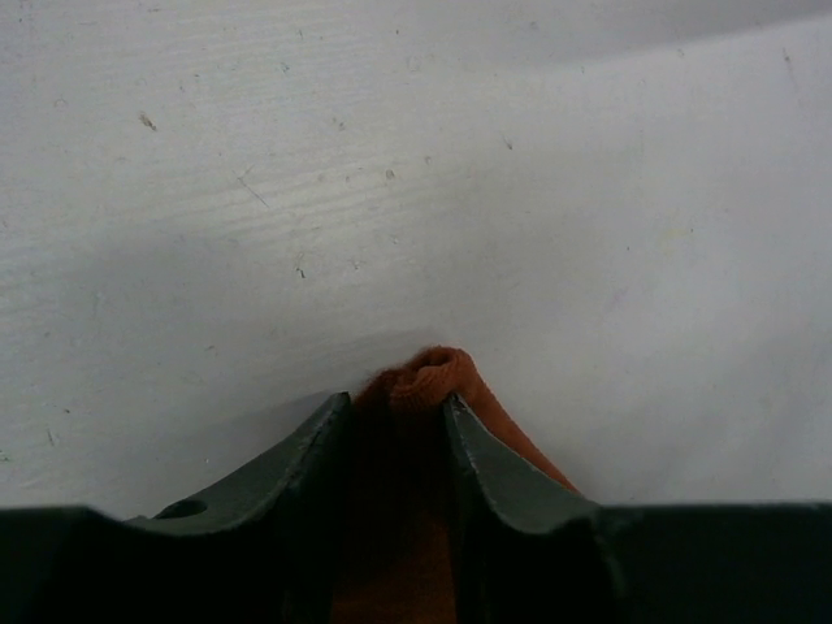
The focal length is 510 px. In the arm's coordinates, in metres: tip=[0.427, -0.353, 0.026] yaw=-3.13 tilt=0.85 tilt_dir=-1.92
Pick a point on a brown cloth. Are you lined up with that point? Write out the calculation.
Brown cloth: pixel (394, 581)
Going straight down, the gripper lands at: (396, 399)
Offset right in the image ≈ 0.000 m
Offset up in the image ≈ -0.057 m
Image right, in the arm's axes = (cos(yaw), sin(yaw)) = (cos(-3.13), sin(-3.13)) = (-1.000, -0.012)
Image up, in the arm's axes = (-sin(yaw), cos(yaw)) = (0.012, -1.000)
Move = offset right · image right + offset up · image up = 0.000 · (-1.000, -0.012) + (-0.057) · (0.012, -1.000) = (-0.001, 0.057) m
New position = tip + move = (0.427, -0.353) + (-0.001, 0.057) = (0.426, -0.296) m
Length of the move = √((-0.001)² + 0.057²) = 0.057 m
Lined up (within 0.02 m)? 0.057 ≥ 0.02, so no
